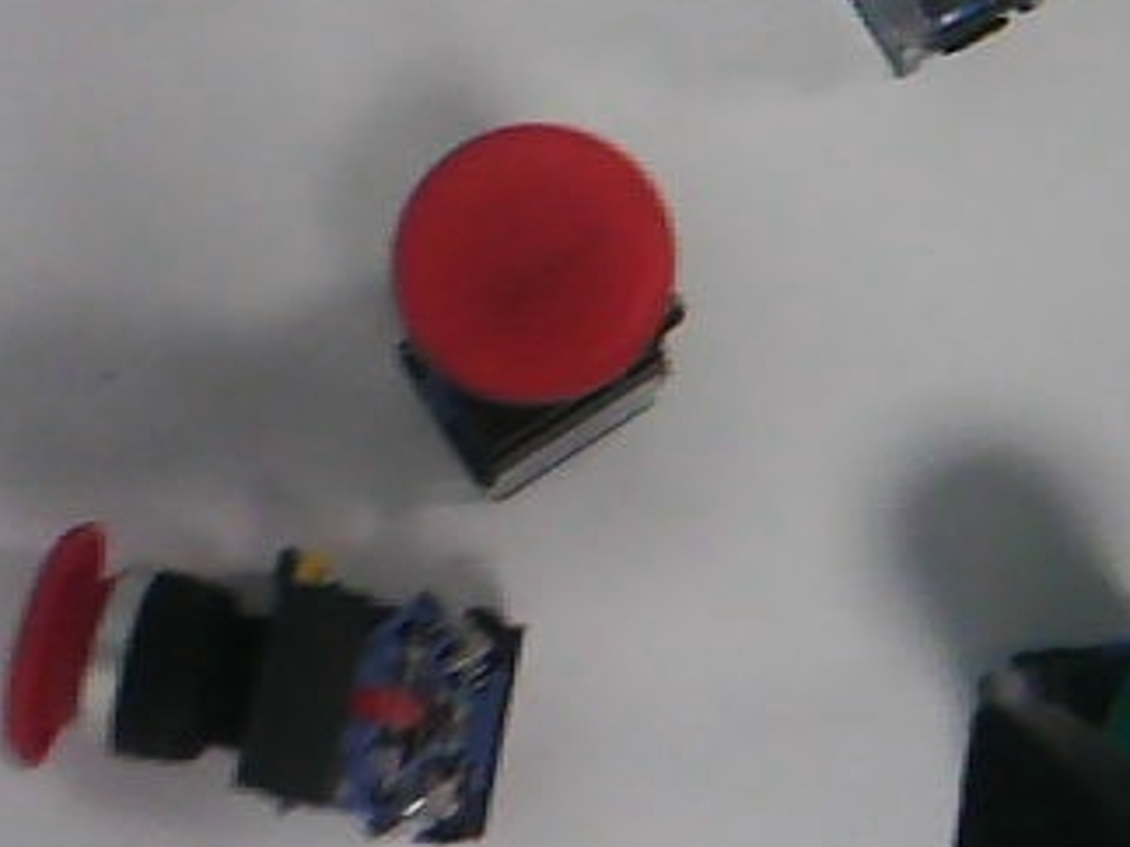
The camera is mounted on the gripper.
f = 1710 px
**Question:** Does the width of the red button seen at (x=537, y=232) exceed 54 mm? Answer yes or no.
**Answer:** no

